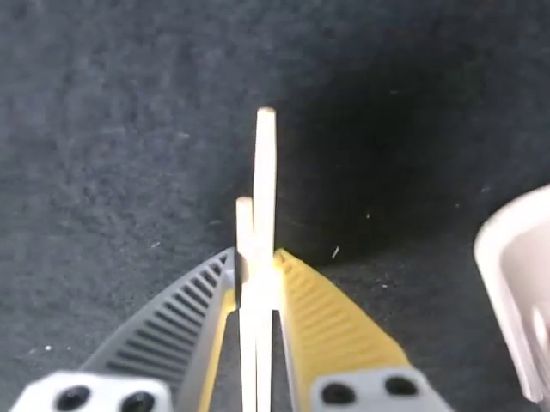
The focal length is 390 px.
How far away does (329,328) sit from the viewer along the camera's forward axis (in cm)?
9.2

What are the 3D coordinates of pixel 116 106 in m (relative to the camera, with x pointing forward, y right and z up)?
(0.072, -0.027, 0.017)

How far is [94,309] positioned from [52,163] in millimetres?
50

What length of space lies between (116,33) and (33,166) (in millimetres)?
34

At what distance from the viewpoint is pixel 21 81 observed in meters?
0.07

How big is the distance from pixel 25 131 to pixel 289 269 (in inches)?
2.79

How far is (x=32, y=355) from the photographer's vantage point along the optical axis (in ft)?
0.42

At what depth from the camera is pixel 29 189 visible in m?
0.08

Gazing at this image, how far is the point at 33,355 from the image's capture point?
128 mm

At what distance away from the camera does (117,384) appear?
73 mm

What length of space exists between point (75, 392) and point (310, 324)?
51 mm

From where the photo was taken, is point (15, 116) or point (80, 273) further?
point (80, 273)

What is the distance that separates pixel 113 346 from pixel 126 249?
0.073ft

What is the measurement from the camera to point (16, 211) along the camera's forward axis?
87 millimetres

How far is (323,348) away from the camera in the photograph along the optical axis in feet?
0.29

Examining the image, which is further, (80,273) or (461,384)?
(461,384)

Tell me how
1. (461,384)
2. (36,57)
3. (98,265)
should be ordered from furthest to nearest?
(461,384), (98,265), (36,57)

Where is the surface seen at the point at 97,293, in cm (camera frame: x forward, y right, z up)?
(10.7, -4.6, -2.5)

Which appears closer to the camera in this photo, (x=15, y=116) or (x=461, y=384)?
(x=15, y=116)

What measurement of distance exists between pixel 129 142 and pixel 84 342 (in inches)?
3.10

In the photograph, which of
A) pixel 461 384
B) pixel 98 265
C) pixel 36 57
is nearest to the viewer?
pixel 36 57

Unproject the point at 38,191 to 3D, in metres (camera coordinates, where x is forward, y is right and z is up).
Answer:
(0.084, -0.049, 0.002)

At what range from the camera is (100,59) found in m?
0.07
